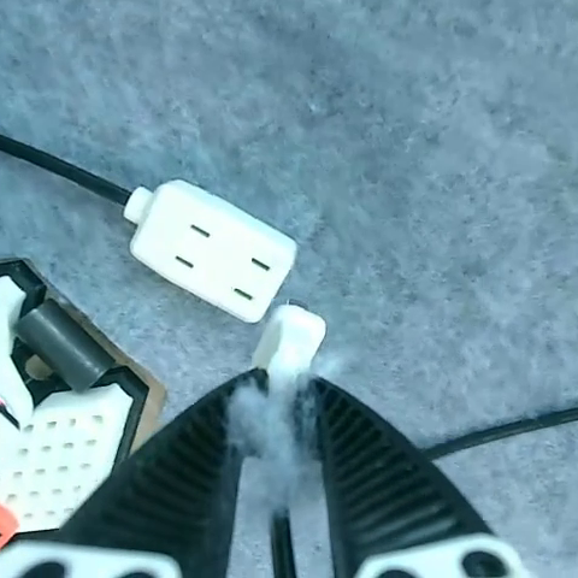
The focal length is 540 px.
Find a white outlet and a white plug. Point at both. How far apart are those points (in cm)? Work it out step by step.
White outlet: pixel (214, 249), depth ≈ 17.4 cm
White plug: pixel (292, 336), depth ≈ 12.6 cm
Difference in the image plane ≈ 3.6 cm
Depth difference = 17.4 - 12.6 = 4.8 cm
Distance = √(difference in the image plane² + depth difference²) = √(3.6² + 4.8²) = 6.0 cm
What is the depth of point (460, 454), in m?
0.21
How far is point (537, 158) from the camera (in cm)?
18.0
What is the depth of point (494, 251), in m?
0.19
